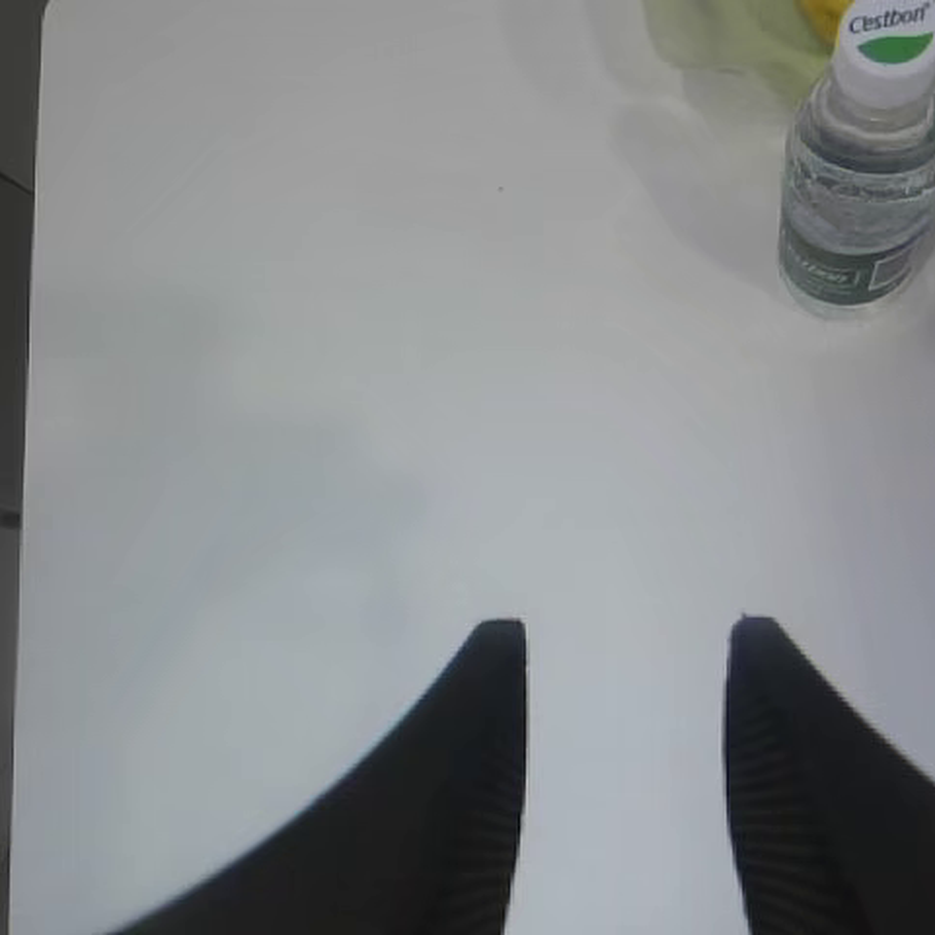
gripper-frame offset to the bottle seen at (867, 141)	8.1 centimeters to the right, then 5.0 centimeters up, then 22.6 centimeters forward.
